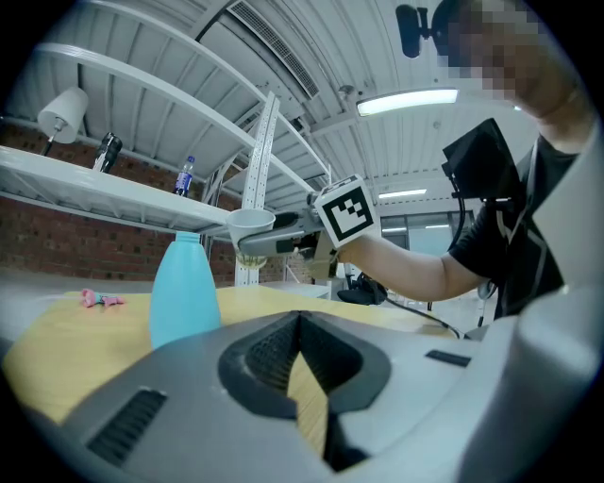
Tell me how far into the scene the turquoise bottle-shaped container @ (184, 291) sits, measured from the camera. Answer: 0.1 metres
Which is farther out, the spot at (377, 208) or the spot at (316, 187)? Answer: The spot at (377, 208)
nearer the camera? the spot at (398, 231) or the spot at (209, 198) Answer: The spot at (209, 198)
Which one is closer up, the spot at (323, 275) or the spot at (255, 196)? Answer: The spot at (323, 275)
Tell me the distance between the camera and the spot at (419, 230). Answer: 4.1 metres
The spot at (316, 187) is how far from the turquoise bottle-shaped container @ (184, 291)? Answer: 3.0 metres
